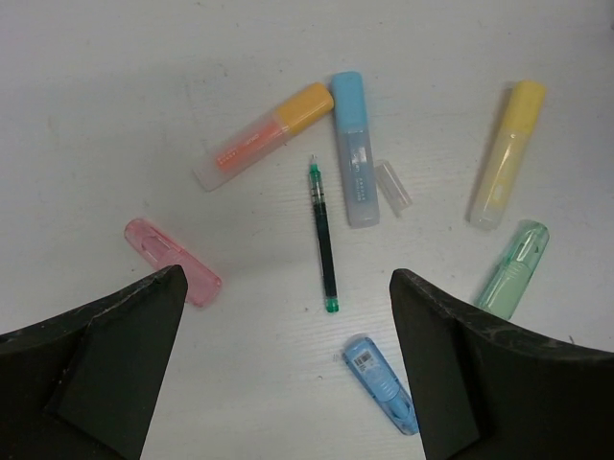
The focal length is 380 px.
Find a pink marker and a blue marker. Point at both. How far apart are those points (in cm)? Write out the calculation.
Pink marker: at (160, 251), depth: about 28.2 cm
Blue marker: at (363, 358), depth: about 28.6 cm
Gap across the image: about 17.3 cm
Depth gap = 28.6 - 28.2 = 0.4 cm
Distance = sqrt(gap across the image^2 + depth gap^2) = sqrt(17.3^2 + 0.4^2) = 17.3 cm
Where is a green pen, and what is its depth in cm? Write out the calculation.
Position in the image: (500, 297)
Opposite edges: (502, 261), (530, 276)
Apparent size = sqrt((530 - 502)^2 + (276 - 261)^2) = 32 px
Physical size: about 2.4 cm
Depth = focal length * physical size / apparent size = 380 * 2.4 / 32 = 28.5 cm
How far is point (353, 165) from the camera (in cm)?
28.5
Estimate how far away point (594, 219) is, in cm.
30.6
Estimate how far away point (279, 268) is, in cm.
29.7
